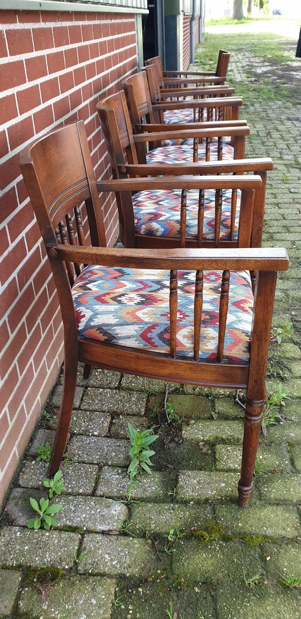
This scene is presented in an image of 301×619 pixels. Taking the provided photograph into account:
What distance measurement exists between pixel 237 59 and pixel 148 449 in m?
12.8

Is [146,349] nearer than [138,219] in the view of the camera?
Yes

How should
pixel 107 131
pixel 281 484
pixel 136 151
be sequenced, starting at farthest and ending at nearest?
1. pixel 136 151
2. pixel 107 131
3. pixel 281 484

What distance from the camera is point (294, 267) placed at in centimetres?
299

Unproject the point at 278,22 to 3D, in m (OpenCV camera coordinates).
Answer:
(7.39, -16.56, 29.30)

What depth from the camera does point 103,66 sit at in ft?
9.03

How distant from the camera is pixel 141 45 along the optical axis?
4091 mm

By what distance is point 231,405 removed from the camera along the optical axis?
6.57 feet

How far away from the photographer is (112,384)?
211cm

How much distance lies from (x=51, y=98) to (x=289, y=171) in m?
3.24

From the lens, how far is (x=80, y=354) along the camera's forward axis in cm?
154

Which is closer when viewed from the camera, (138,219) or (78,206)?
(78,206)

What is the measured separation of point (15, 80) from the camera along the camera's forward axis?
152cm

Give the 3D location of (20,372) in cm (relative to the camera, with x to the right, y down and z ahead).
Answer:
(-43, 21, 168)

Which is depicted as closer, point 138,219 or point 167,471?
point 167,471

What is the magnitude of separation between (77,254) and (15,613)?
0.94m

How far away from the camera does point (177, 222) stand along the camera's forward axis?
6.95 ft

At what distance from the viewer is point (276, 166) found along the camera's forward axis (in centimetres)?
480

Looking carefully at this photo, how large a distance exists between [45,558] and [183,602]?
0.40 metres

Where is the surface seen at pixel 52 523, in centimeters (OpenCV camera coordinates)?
(-29, 64, 153)

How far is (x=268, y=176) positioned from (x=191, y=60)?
7.68 m

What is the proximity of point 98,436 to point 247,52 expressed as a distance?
14603mm

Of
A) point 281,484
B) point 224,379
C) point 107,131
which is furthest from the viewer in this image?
point 107,131
